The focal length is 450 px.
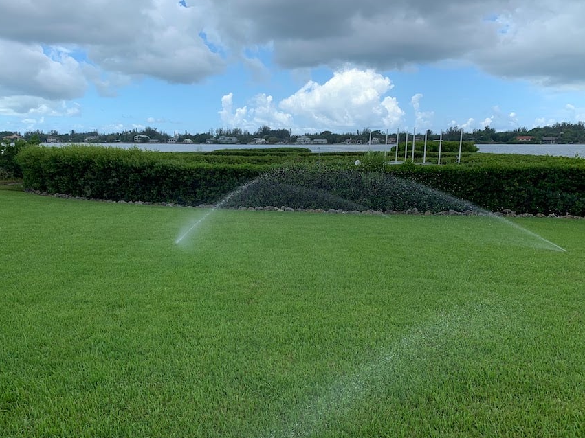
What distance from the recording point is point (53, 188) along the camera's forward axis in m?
12.6

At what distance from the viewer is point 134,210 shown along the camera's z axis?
32.4 ft

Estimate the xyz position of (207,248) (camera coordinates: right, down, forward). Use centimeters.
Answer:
(-117, 41, 615)

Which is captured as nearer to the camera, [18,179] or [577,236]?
[577,236]

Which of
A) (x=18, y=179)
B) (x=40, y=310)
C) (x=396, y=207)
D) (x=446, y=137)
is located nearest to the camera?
(x=40, y=310)

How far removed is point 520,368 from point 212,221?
6.53m

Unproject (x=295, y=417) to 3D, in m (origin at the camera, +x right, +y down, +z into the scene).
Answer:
(0.02, 1.04, 2.33)

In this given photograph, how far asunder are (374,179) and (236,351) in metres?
7.88

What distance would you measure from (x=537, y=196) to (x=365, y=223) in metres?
4.47

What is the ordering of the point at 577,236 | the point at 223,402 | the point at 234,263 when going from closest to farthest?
1. the point at 223,402
2. the point at 234,263
3. the point at 577,236

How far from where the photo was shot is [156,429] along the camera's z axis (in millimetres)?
2214

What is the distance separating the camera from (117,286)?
4.38 m

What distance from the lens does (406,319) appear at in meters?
3.64

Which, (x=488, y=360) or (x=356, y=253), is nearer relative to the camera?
(x=488, y=360)

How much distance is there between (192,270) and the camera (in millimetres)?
4985

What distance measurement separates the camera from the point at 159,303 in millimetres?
3942

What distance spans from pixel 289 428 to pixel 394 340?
1269mm

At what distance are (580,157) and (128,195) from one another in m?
12.1

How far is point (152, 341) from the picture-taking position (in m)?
3.16

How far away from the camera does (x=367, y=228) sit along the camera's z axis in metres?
7.87

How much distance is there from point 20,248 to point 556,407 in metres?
6.16

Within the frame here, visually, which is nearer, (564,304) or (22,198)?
(564,304)

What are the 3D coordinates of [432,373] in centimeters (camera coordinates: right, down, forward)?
(88, 97, 280)
